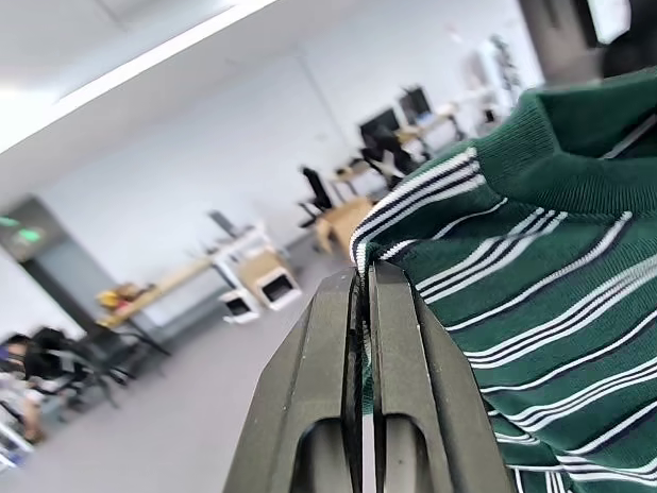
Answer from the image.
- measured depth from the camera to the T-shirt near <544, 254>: 10.7 cm
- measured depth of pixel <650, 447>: 11.8 cm
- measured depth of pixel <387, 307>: 7.1 cm
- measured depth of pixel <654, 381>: 12.6 cm
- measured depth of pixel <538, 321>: 11.7 cm
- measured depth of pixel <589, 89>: 9.6 cm
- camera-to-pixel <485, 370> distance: 11.4 cm
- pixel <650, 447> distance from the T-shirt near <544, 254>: 9.8 cm
